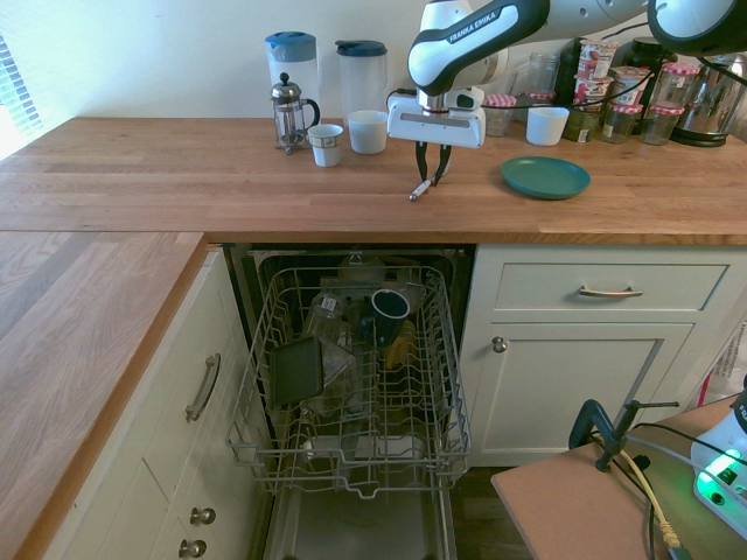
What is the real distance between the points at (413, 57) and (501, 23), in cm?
15.9
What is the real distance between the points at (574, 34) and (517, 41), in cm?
7.2
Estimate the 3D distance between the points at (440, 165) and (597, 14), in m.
0.435
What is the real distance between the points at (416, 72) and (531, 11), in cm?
20.5
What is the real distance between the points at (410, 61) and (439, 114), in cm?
17.7
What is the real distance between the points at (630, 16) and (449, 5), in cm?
31.3
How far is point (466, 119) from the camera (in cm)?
89.9
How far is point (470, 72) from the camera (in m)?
0.749
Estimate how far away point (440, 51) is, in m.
0.703
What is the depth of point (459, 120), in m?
0.905
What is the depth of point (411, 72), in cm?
75.7
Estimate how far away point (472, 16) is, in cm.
65.1
